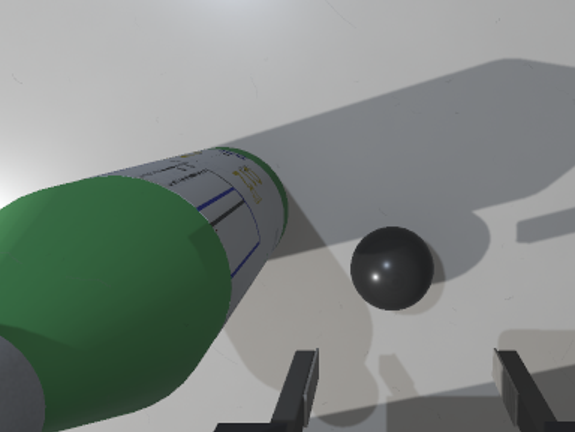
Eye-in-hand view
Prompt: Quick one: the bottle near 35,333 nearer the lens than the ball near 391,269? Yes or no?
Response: yes

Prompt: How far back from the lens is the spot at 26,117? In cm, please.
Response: 27.0 cm

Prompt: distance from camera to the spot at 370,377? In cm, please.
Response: 27.1 cm

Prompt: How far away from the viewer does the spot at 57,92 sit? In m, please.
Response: 0.265 m

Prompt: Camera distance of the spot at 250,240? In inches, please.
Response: 7.1 in

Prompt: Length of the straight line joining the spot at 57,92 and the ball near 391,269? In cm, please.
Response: 17.7 cm

